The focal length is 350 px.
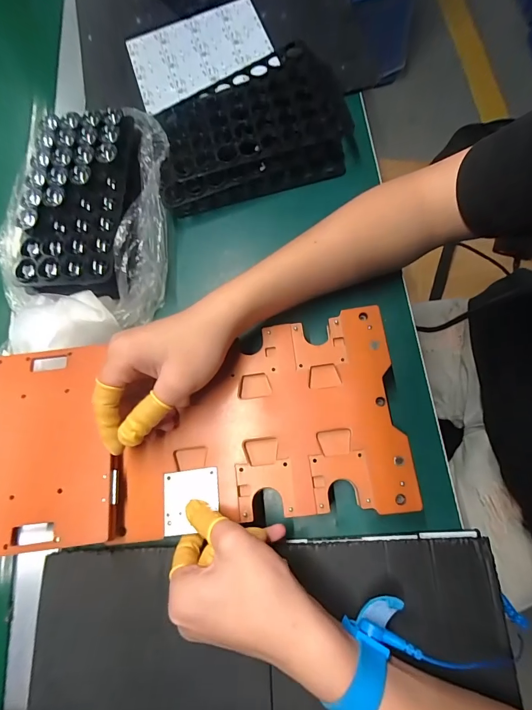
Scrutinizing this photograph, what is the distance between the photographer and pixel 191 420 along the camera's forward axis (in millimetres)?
296

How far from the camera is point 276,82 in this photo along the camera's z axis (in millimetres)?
398

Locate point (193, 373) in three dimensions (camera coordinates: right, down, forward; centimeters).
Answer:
(-5.1, 1.4, 24.8)

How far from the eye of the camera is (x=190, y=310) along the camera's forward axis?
0.270 m

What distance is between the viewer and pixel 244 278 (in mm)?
279

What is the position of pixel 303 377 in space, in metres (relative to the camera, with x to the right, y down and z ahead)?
(0.032, 0.020, 0.297)

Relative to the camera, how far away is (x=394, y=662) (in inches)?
8.49

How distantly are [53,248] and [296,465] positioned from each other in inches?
11.98

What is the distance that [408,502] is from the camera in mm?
258

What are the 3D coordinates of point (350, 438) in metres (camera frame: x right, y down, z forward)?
(0.069, 0.069, 0.278)

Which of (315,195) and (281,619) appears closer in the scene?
(281,619)

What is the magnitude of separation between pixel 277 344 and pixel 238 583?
18.2cm

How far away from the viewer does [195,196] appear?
15.09 inches

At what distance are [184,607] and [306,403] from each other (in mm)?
165

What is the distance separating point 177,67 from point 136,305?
1.088ft

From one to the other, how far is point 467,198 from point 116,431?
319 millimetres

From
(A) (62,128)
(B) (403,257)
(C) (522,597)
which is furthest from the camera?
(C) (522,597)

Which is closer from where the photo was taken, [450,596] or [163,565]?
[450,596]

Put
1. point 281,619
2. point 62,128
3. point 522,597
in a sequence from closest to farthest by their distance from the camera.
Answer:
point 281,619, point 62,128, point 522,597

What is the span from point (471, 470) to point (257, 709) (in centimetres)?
36.7

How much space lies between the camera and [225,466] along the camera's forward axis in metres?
0.281

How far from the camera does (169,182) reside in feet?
1.236
